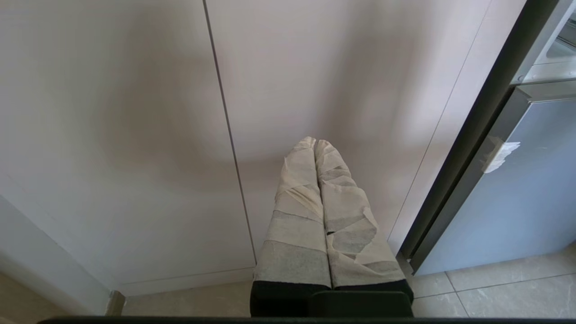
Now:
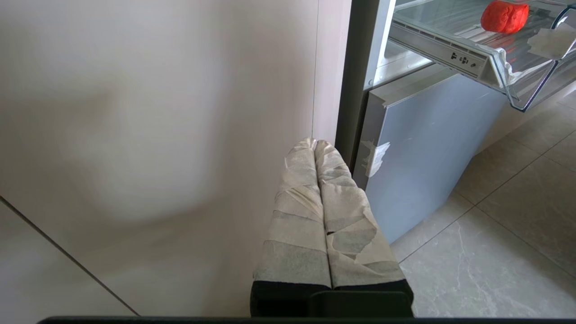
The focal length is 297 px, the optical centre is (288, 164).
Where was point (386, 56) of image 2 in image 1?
[548, 55]
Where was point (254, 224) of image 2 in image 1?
[359, 183]
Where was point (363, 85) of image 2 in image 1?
[511, 79]
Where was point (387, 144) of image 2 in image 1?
[517, 143]
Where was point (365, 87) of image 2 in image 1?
[513, 82]
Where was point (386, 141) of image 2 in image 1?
[517, 140]
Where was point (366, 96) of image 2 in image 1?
[510, 91]
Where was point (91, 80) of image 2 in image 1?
[306, 15]
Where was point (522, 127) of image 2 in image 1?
out of view
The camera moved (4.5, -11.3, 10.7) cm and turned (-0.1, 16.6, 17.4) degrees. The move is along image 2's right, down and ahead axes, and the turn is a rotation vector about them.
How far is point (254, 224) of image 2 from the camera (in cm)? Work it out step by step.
In image 1: (359, 183)
Lens distortion: small
With the camera's turn undone = (359, 183) rotated by (0.1, -16.6, -17.4) degrees = (275, 173)
Disparity in y = 173 - 224 = -51 px
Pixels from centre = 173 - 164 = 9 px
Depth = (focal length * move down - pixels from centre * move ahead) / disparity = (297 * (-11.3) - 9 * 10.7) / (-51) = (-3356.1 - 96.3) / (-51) = -3452.4 / (-51) = 67.7 cm
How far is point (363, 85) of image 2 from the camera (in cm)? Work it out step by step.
In image 1: (511, 79)
Lens distortion: small
With the camera's turn undone = (511, 79) rotated by (0.1, -16.6, -17.4) degrees = (370, 48)
Disparity in y = 48 - 85 = -37 px
Pixels from centre = 48 - 164 = -116 px
Depth = (focal length * move down - pixels from centre * move ahead) / disparity = (297 * (-11.3) - (-116) * 10.7) / (-37) = (-3356.1 - (-1241.2)) / (-37) = -2114.9 / (-37) = 57.2 cm
